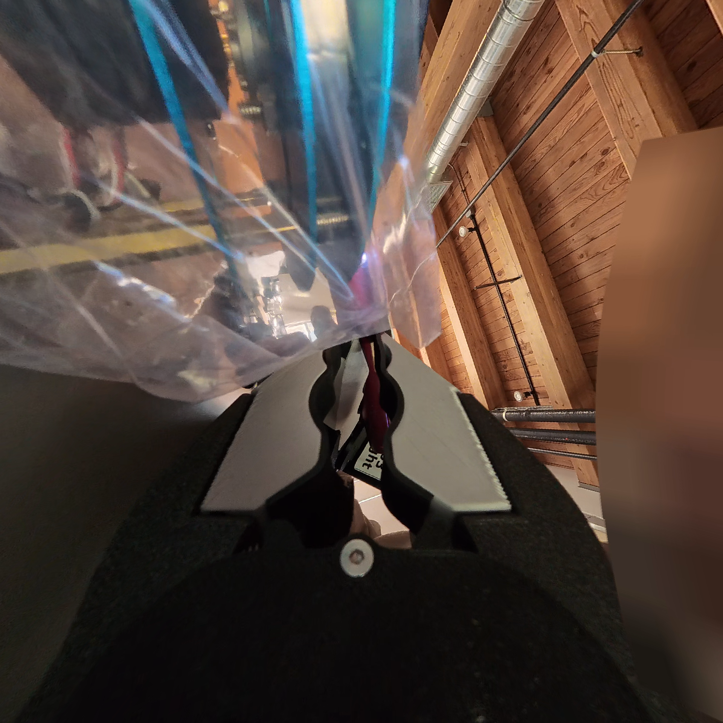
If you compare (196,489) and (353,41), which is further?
(196,489)

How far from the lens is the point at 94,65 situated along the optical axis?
0.035 metres

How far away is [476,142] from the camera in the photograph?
3070 millimetres

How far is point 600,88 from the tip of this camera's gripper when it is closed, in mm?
2984

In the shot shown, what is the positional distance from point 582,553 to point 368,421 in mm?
153

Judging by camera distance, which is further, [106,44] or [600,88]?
[600,88]

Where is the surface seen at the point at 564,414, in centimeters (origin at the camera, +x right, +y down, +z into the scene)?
(168.8, 43.6, 252.0)

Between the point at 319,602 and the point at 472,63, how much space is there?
3558 millimetres

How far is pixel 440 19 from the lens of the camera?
127.40 inches

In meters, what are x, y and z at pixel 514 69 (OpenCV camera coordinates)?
(1.430, -2.720, 2.826)

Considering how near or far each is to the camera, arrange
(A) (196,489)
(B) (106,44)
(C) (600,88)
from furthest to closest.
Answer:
(C) (600,88) → (A) (196,489) → (B) (106,44)

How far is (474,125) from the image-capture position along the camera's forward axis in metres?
3.105

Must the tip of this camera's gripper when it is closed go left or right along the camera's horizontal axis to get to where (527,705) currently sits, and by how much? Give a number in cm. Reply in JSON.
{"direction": "right", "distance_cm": 2.1}

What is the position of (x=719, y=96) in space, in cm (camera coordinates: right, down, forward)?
(203.6, -150.6, 172.4)

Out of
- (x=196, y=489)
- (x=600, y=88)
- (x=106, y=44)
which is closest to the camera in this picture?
(x=106, y=44)

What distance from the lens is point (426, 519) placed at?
0.067 meters

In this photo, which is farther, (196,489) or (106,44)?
(196,489)

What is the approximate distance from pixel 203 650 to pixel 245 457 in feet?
0.120

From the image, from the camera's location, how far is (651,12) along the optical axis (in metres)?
1.904

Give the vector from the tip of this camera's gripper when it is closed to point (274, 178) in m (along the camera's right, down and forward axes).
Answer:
(-0.014, -0.014, -0.105)

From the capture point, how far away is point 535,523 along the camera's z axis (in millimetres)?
61

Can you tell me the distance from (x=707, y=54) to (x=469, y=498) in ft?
10.249

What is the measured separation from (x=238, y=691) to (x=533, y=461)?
0.227ft

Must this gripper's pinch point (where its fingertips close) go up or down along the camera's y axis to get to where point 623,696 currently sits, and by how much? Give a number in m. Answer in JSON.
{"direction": "down", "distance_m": 0.057}

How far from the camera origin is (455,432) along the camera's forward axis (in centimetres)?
8.1

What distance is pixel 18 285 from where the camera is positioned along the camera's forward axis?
46 mm

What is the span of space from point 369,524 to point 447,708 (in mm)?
372
